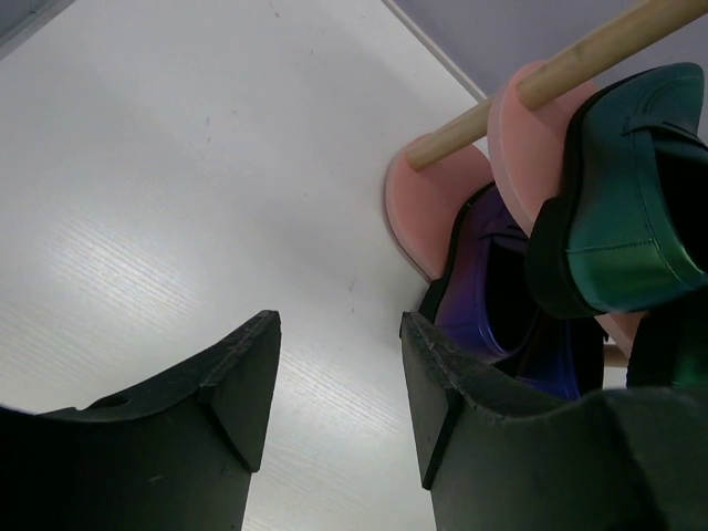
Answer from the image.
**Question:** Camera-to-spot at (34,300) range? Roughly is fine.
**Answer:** 0.34 m

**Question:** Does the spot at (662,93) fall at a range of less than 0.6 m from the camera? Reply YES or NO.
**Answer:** YES

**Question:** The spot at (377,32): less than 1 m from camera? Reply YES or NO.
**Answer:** YES

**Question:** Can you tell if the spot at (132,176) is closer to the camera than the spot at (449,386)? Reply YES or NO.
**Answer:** NO

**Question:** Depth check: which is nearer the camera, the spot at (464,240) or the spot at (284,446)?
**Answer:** the spot at (284,446)

